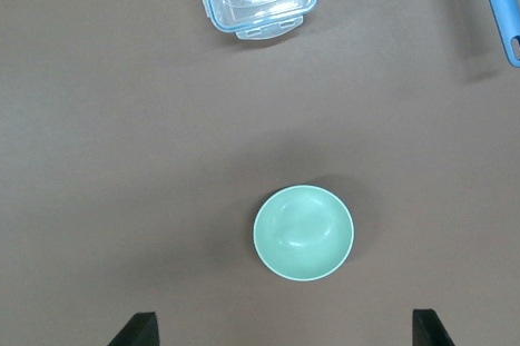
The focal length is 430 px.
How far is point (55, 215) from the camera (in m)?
0.608
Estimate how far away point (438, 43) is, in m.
0.587
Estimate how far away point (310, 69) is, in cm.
58.8
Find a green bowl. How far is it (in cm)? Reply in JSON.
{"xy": [303, 231], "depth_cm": 62.0}
